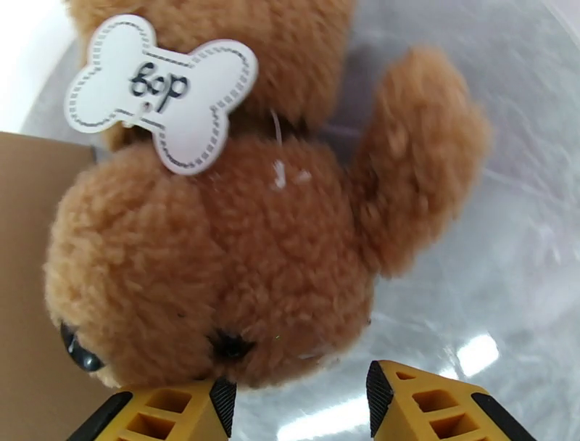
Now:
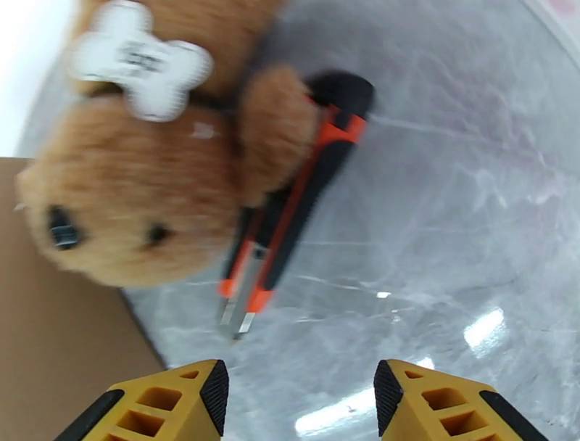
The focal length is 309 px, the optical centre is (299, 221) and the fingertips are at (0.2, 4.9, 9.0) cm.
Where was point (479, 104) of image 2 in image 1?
[551, 162]
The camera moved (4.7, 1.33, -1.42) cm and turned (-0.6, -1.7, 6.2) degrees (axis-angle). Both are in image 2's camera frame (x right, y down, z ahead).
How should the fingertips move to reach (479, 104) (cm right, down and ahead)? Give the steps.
Match in image 1: (551, 162)
Lens distortion: too large to triangulate
Estimated depth: about 13.7 cm
Right of the camera: about 9.9 cm
Down from the camera: about -6.5 cm
From the fingertips = (right, down, depth) - fingertips = (9.9, -6.5, 13.7) - (0.2, 4.9, 9.0) = (9.7, -11.4, 4.7) cm
Between the fingers? no
